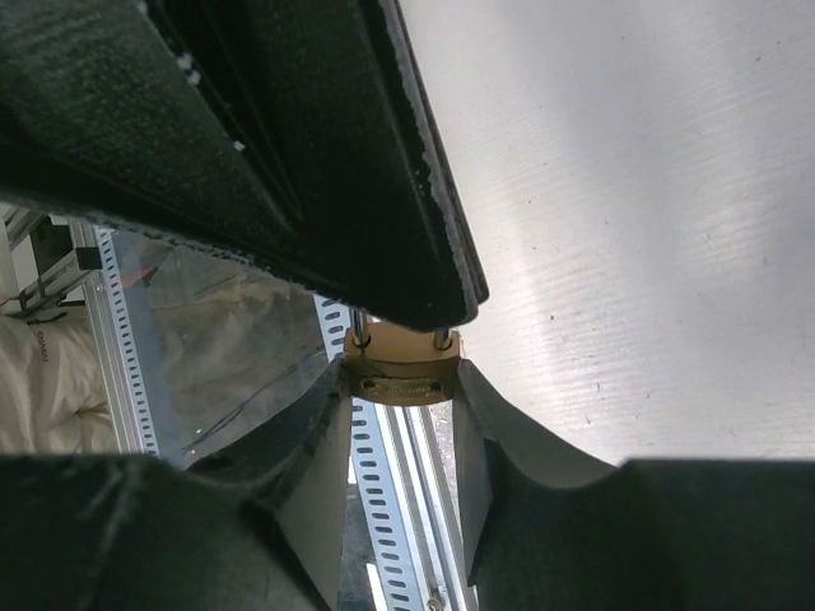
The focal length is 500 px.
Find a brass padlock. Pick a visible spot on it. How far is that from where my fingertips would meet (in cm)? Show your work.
Where the fingertips would meet: at (404, 367), depth ≈ 14.9 cm
Brass padlock: at (397, 365), depth ≈ 12.5 cm
Forward = object depth − fingertip depth = 12.5 − 14.9 = -2.4 cm
Right of the fingertips ≈ -0.1 cm
Down from the fingertips ≈ -0.3 cm
Straight-line distance = √(forward² + right² + down²) = √((-2.4)² + (-0.1)² + (-0.3)²) = 2.4 cm
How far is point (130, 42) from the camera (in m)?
0.061
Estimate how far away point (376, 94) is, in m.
0.067
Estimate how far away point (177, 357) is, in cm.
59.4
